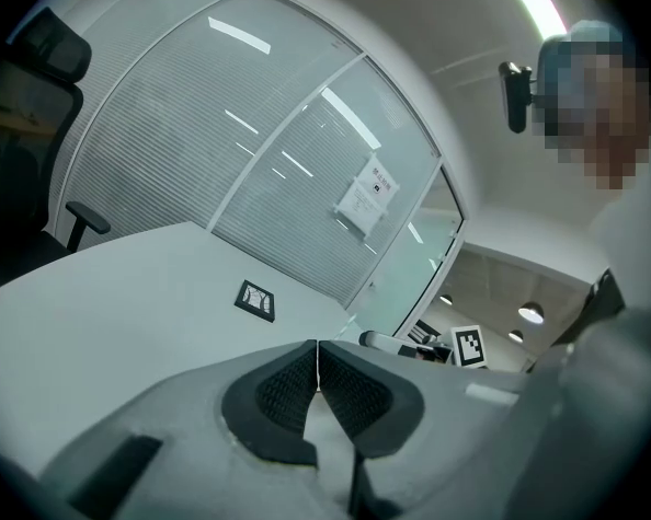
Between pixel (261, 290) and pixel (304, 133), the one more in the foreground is pixel (261, 290).
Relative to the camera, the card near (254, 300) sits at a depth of 0.4m.
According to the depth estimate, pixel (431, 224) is 1.6m from the camera.
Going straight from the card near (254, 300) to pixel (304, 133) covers 0.9m.
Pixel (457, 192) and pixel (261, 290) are 2.1m apart.
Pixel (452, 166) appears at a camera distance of 1.4m.
